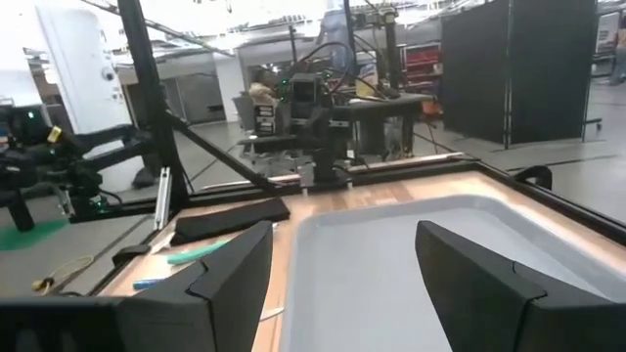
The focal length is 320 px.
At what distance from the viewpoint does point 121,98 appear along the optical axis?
422.6 cm

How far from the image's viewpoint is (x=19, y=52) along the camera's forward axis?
372.7 cm

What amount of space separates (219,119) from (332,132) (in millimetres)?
4288

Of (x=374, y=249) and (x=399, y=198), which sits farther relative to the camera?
(x=399, y=198)

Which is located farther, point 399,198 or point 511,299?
point 399,198

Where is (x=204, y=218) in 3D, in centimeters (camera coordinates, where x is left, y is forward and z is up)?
(23.5, 68.8, -9.0)

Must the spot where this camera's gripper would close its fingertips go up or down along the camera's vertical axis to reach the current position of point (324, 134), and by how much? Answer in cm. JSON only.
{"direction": "up", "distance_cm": 10.0}

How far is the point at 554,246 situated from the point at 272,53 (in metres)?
4.53

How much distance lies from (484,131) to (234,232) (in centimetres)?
439.7

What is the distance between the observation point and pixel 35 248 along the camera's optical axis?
108.97 inches

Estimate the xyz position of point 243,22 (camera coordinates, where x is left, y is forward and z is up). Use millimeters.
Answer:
(958, 4319, 2110)

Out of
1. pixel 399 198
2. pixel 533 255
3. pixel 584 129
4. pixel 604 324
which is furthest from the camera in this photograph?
pixel 584 129

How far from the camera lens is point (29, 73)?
12.511 ft

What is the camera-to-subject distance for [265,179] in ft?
2.59

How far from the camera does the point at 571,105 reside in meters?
3.58

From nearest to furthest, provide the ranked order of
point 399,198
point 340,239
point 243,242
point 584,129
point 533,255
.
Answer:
point 243,242 < point 533,255 < point 340,239 < point 399,198 < point 584,129

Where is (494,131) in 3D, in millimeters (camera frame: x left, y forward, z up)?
(-2341, 4071, 590)

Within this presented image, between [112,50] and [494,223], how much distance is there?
4.95 metres

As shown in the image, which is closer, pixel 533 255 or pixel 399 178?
pixel 533 255

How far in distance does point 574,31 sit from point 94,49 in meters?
5.54

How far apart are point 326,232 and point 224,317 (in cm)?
50.5

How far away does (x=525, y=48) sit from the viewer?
11.748 feet

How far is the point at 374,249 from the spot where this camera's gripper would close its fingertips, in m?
0.40

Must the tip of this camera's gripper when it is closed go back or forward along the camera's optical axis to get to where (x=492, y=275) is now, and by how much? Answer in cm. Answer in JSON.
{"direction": "back", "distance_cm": 4.2}

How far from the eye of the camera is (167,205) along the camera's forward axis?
0.72m

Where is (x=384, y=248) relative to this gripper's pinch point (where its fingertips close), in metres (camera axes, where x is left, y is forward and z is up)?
(-0.099, 0.375, -0.091)

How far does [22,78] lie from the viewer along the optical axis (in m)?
3.76
